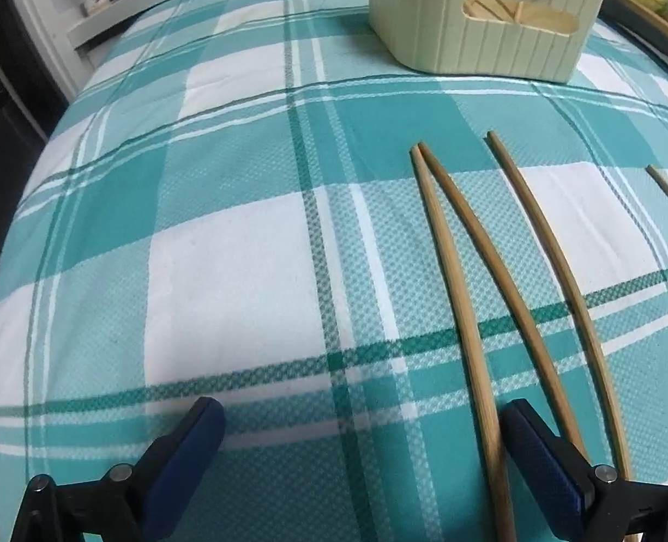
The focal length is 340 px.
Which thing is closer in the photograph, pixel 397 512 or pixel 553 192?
pixel 397 512

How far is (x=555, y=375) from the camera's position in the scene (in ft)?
0.329

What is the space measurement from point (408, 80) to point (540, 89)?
10.4 centimetres

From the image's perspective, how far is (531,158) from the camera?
0.504ft

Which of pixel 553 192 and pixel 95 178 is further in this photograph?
pixel 95 178

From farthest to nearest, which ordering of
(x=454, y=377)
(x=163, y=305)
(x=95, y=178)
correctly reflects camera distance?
(x=95, y=178) > (x=163, y=305) > (x=454, y=377)

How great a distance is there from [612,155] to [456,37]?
12.7 cm

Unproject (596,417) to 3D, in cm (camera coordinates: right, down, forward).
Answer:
(10.1, 5.4, 9.2)

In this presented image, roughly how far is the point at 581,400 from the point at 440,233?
8.9 centimetres

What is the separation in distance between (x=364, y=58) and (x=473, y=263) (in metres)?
0.177

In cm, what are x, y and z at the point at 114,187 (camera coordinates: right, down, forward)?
(-13.6, -5.5, 17.2)

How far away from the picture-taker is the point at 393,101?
0.180m

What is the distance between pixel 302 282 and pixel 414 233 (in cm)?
5.0

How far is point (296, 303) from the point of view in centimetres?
12.6

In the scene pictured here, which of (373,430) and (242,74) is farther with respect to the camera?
(242,74)

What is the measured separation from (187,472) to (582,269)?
170 millimetres

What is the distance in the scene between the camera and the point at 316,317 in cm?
12.3

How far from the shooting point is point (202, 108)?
0.645 ft

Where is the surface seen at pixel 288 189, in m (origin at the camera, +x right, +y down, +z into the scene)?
(-0.021, -0.038, 0.152)

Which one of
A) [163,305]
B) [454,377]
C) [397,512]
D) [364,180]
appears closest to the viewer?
[397,512]

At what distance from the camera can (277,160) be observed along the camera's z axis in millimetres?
162

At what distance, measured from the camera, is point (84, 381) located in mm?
118

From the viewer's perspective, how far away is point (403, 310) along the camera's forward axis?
0.121 m
